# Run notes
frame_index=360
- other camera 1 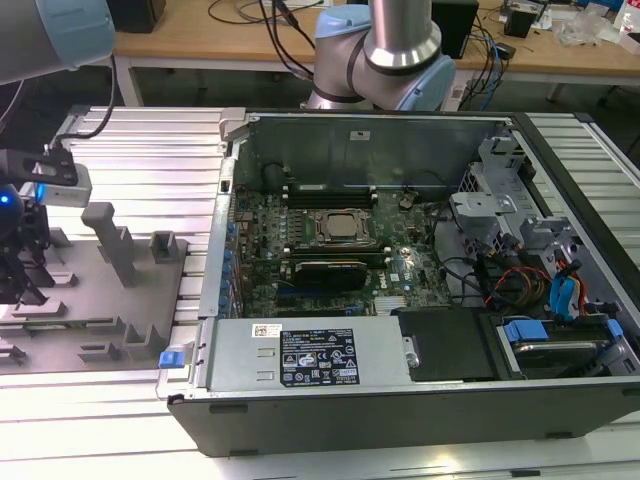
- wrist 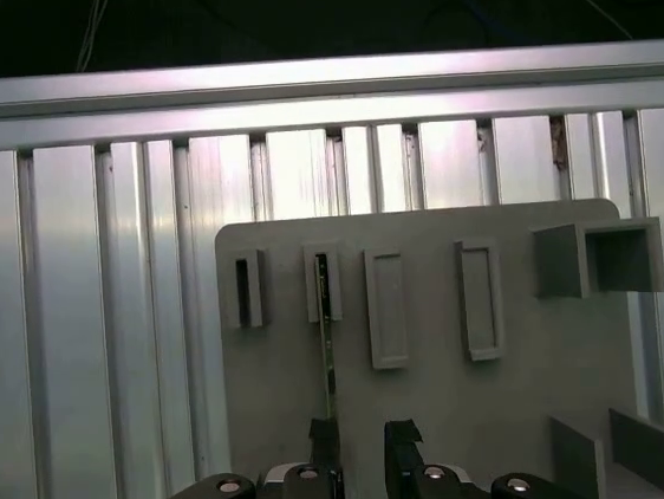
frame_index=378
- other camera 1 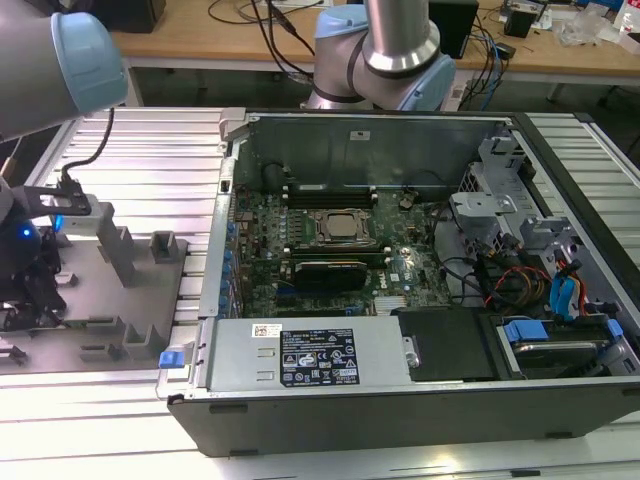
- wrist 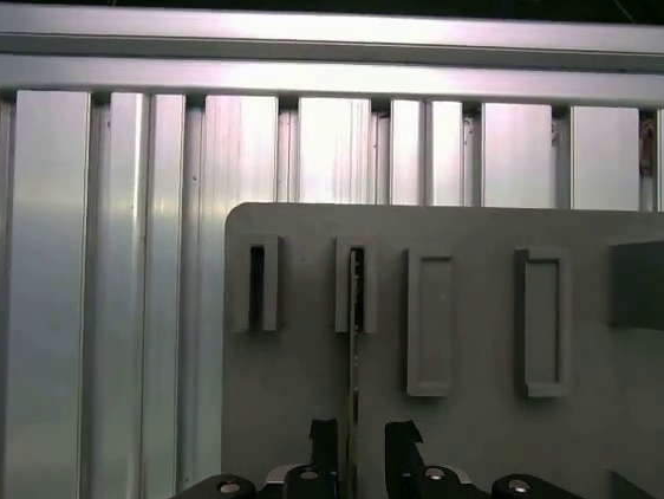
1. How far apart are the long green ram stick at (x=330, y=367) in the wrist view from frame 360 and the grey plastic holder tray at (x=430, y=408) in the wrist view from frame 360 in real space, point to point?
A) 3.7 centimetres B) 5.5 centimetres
B
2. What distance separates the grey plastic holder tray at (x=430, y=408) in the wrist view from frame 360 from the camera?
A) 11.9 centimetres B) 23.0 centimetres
B
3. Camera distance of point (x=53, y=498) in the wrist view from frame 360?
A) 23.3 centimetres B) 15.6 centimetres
A
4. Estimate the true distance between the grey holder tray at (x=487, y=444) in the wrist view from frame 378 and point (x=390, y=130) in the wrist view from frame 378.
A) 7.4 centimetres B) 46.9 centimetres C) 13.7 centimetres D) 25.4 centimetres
C
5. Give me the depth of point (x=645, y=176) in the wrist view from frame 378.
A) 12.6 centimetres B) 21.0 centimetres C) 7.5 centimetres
B
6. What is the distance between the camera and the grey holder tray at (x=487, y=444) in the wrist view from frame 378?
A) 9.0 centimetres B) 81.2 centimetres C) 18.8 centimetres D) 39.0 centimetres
C
